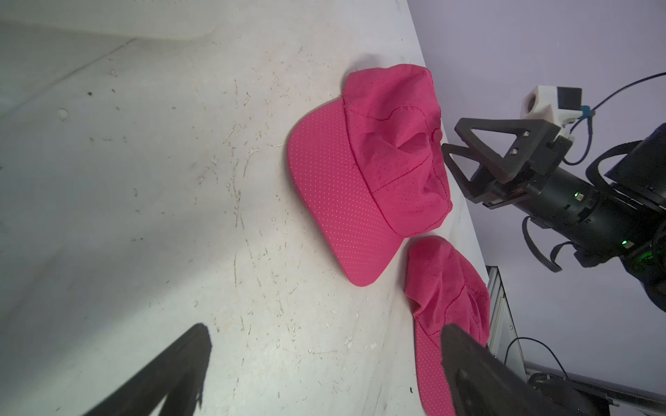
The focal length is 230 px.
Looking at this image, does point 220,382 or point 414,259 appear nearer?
point 220,382

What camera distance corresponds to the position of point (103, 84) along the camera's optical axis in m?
0.128

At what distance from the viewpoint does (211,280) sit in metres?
0.149

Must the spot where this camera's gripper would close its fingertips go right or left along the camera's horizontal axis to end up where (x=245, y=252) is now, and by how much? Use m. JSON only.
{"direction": "left", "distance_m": 0.059}

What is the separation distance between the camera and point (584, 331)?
0.528m

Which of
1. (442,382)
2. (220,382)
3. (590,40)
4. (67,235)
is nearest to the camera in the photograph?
(67,235)

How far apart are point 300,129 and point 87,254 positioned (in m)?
0.162

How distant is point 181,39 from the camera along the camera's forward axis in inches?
6.28

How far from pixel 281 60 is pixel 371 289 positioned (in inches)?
9.17

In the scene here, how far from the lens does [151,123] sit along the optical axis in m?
0.140

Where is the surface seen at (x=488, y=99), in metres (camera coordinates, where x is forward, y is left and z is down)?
(0.486, -0.334, -0.206)

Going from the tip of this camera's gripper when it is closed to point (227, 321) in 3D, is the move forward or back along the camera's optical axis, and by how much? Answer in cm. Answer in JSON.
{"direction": "forward", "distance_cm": 5.6}

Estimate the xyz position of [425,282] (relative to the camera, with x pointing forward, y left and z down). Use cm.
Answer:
(27.6, -11.5, 8.6)

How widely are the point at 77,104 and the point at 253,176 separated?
3.87 inches

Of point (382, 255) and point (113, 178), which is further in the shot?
point (382, 255)

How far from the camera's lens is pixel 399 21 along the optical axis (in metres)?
0.421

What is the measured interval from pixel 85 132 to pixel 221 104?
0.078m

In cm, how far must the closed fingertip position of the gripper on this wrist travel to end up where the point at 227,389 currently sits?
9.9

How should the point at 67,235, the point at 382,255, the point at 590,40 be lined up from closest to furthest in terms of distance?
1. the point at 67,235
2. the point at 382,255
3. the point at 590,40

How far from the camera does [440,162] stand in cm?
30.4

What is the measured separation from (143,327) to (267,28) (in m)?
0.233

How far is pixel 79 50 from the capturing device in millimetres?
123

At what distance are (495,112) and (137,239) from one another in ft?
2.000

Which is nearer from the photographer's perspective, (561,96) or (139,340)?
(139,340)

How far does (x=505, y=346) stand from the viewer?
53.4 centimetres

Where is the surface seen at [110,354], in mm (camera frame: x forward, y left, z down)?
(114, 106, 69)

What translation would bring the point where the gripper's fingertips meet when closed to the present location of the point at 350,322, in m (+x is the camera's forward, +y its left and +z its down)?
(0.130, -0.022, 0.056)
